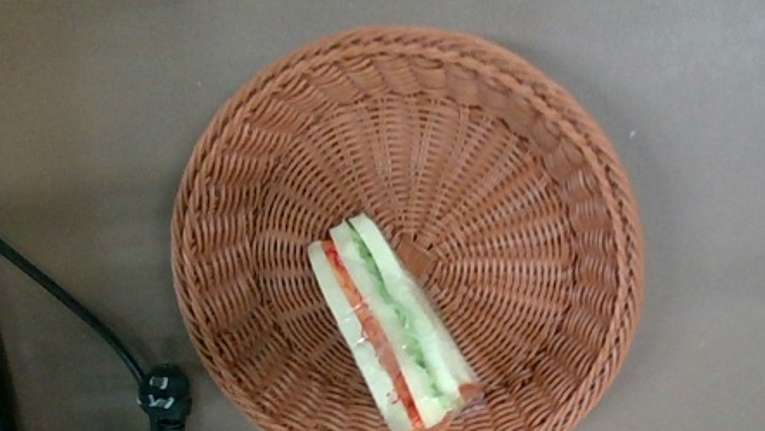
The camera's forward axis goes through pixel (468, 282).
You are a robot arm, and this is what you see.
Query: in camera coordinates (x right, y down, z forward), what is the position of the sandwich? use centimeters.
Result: [-4.4, 2.5, 39.1]
